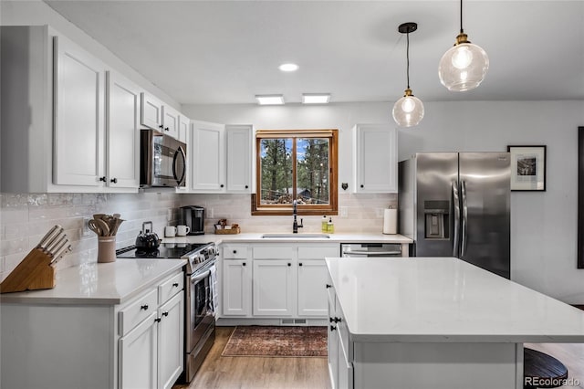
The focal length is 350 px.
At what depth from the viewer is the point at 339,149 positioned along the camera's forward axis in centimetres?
423

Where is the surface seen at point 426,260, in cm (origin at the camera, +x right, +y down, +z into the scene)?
(95, 47, 245)

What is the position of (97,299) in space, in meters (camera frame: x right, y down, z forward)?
(-0.90, 0.48, 1.59)

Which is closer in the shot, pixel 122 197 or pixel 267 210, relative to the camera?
pixel 122 197

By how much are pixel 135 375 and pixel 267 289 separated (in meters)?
1.89

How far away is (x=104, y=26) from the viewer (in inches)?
91.4

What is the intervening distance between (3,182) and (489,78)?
3835 mm

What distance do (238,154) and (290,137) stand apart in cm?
73

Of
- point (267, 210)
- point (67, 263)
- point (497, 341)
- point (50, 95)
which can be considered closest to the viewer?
point (497, 341)

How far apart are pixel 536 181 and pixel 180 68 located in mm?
4163

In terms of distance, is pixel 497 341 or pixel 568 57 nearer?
pixel 497 341

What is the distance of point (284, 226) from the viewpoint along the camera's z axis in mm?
4270

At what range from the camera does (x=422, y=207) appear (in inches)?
134

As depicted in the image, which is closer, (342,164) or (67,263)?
(67,263)

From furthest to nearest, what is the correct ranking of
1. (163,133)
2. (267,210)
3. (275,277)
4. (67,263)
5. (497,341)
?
(267,210), (275,277), (163,133), (67,263), (497,341)

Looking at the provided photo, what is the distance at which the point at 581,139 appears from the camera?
4137 mm

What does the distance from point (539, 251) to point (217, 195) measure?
3.96 meters

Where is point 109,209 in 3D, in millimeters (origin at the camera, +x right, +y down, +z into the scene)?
(-1419, 117, 2695)

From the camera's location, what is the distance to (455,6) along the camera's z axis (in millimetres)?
2062

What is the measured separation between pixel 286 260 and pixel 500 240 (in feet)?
6.94

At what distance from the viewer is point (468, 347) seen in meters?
1.21

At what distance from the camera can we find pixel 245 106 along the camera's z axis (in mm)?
4289

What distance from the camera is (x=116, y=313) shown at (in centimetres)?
163
